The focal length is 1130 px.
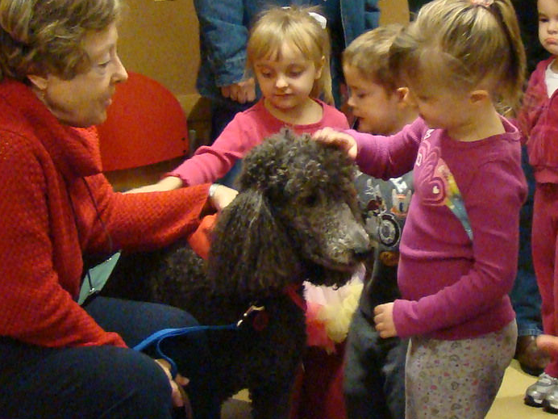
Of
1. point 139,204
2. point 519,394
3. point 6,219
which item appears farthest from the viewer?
point 519,394

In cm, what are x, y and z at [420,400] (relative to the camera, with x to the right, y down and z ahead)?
(29, 39, 230)

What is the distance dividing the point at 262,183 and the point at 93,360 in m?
0.51

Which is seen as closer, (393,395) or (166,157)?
(393,395)

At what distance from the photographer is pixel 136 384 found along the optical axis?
2180mm

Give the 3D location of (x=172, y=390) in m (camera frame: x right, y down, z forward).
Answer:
(-0.20, 0.35, 2.25)

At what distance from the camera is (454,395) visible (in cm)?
227

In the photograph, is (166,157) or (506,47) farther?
(166,157)

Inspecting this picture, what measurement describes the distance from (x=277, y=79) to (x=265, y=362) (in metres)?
0.91

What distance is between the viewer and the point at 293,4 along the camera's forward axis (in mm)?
3919

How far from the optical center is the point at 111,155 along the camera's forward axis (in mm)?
4116

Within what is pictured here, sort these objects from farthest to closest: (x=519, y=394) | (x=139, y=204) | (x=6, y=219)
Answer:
(x=519, y=394)
(x=139, y=204)
(x=6, y=219)

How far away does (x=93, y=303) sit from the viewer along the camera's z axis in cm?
264

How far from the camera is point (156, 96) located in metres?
4.24

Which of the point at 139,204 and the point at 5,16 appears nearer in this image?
the point at 5,16

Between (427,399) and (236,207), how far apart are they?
22.5 inches

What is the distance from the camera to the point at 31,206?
2.19m

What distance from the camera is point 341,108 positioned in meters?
4.15

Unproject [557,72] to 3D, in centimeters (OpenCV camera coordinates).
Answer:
(89, -44, 351)

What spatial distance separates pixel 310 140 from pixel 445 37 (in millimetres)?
423

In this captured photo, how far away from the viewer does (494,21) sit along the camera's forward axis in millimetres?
2237

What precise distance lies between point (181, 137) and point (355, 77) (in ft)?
4.42

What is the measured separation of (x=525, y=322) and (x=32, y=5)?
7.73ft
